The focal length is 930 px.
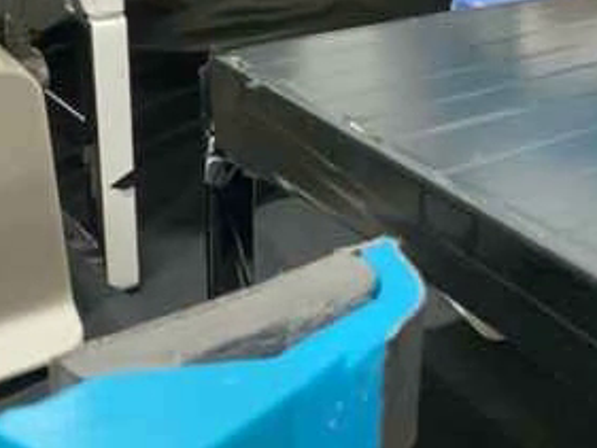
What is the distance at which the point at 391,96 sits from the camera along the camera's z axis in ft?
0.78

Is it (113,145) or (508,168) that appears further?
(113,145)

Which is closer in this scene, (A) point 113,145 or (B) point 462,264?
(B) point 462,264

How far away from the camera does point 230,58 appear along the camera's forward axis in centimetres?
26.0

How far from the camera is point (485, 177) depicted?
197 mm

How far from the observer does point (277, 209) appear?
19.08 inches

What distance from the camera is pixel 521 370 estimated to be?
39.2cm

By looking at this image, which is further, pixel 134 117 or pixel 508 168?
pixel 134 117

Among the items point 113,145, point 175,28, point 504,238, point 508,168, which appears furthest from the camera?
point 175,28

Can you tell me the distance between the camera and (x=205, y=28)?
2.495 feet

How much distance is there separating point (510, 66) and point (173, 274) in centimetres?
22.8

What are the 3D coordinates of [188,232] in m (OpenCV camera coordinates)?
(-0.057, 0.004, 0.478)

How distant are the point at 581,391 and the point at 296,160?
9.6cm

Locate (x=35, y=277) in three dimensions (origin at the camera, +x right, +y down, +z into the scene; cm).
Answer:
(-10.6, 2.1, 37.7)

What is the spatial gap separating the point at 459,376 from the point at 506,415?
0.03 m

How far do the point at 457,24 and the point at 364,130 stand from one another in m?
0.10

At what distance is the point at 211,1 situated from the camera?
2.723 ft

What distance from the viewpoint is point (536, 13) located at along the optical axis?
31.2 centimetres

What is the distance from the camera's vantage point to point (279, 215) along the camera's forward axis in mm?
482

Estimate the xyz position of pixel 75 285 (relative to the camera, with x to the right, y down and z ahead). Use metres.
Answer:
(-0.103, 0.028, 0.431)

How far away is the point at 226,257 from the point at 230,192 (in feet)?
0.08

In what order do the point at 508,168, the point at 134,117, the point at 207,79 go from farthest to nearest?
the point at 134,117
the point at 207,79
the point at 508,168

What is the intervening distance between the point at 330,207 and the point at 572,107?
6.7 centimetres
